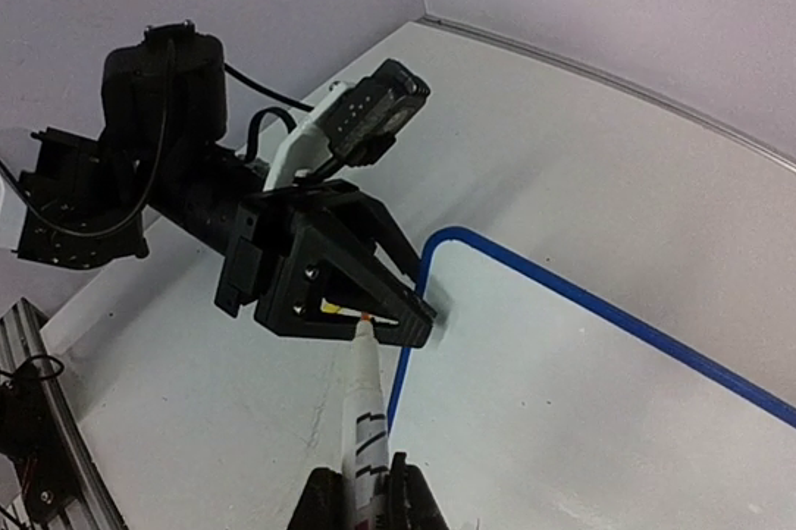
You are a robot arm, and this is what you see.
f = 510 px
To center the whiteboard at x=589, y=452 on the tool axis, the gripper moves 105 millimetres right and 98 millimetres down.
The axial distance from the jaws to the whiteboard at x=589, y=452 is 79 millimetres.
